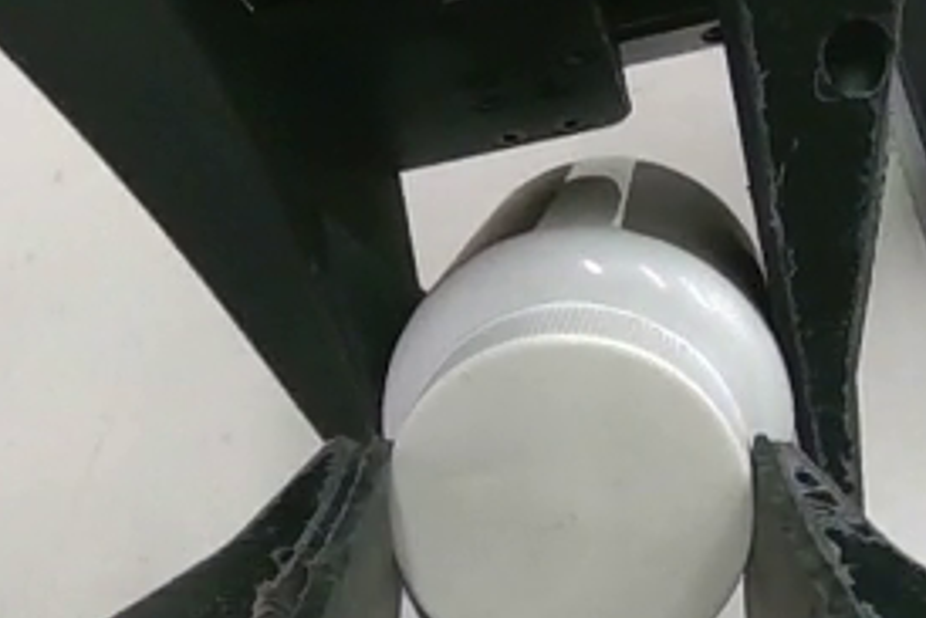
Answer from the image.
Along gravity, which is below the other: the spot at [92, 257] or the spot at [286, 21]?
The spot at [92, 257]

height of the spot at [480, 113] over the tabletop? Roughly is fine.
238 millimeters

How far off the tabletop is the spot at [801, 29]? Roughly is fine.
272 millimeters

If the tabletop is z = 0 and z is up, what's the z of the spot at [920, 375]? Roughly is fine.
0 millimeters

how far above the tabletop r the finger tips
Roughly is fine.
232 millimeters

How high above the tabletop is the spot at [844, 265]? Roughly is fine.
239 millimeters

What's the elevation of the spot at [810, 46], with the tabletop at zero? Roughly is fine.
270 millimeters

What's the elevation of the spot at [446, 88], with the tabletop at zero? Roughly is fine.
244 millimeters

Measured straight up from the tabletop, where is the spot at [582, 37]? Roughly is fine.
251 millimeters

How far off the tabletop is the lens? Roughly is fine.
368 millimeters

